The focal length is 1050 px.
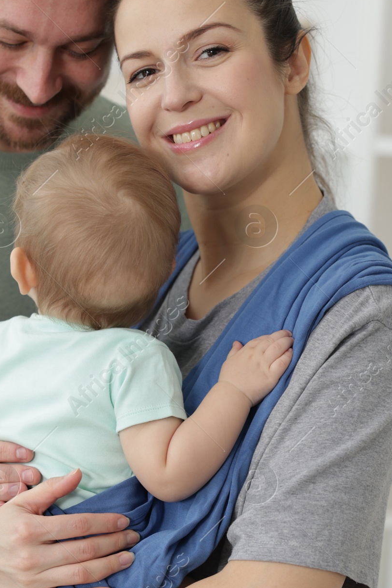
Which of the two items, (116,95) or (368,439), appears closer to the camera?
(368,439)

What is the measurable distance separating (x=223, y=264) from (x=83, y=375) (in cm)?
25

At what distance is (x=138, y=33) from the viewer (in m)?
1.17

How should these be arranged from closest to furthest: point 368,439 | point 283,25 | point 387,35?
point 368,439, point 283,25, point 387,35

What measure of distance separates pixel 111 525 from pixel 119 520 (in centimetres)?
1

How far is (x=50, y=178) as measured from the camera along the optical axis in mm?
1137

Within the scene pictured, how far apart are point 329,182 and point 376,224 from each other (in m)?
1.34

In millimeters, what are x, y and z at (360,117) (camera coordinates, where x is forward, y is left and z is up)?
(2637, -401, 431)

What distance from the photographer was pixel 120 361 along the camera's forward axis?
1.09m

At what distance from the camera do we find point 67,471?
3.68 ft

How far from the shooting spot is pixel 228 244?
1.25 metres

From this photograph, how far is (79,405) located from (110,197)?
0.22 m

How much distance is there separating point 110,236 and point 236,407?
223mm

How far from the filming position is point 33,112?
4.60 ft

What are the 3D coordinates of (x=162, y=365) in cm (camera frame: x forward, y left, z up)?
(110, 3, -8)

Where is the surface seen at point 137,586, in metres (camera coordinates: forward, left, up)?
(1.05, 0.06, -0.30)

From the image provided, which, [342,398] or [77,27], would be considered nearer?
[342,398]

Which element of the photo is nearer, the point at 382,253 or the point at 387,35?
the point at 382,253

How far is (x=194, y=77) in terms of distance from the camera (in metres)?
1.14

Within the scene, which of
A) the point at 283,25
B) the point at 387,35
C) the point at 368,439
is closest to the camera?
the point at 368,439

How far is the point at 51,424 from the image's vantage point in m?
1.12

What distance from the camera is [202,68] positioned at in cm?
114
